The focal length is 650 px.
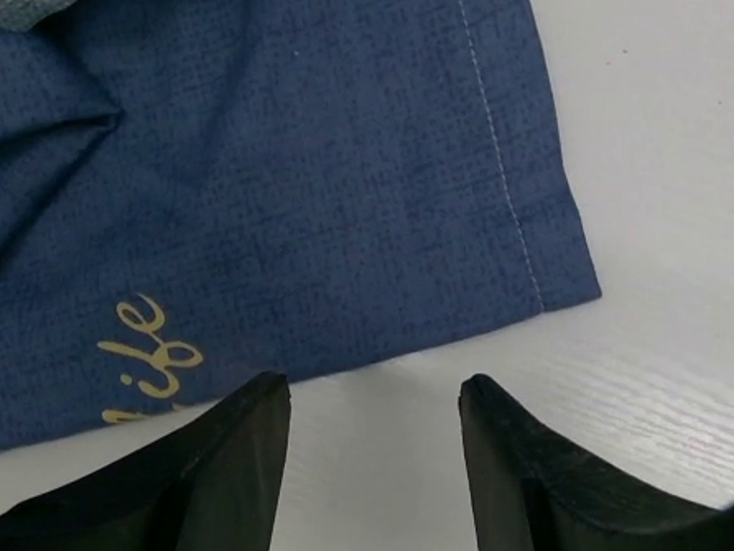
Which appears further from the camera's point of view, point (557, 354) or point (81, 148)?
point (81, 148)

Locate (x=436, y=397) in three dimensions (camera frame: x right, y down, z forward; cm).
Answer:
(2.1, 3.7, 19.2)

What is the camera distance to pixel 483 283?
0.19 metres

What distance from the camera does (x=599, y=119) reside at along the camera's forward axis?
19.7cm

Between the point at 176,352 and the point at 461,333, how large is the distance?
0.292 ft

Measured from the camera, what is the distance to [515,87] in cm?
19.6

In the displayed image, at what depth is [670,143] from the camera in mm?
194

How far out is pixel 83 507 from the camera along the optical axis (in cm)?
7.5

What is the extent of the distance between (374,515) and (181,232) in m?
0.11

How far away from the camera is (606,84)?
0.20 metres

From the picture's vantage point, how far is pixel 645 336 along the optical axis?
0.18 meters

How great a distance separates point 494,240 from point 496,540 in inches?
4.34

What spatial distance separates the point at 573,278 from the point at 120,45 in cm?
16.0

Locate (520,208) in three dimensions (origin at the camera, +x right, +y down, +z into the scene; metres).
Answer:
(0.046, -0.020, 0.194)

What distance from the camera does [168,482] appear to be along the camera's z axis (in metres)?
0.09

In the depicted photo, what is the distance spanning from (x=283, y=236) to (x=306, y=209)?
11 mm

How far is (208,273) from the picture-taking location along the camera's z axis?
204 millimetres

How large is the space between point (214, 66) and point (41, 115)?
0.178 feet

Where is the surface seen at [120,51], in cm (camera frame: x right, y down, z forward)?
(-7.8, -7.1, 21.3)

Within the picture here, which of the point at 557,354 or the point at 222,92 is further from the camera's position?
the point at 222,92
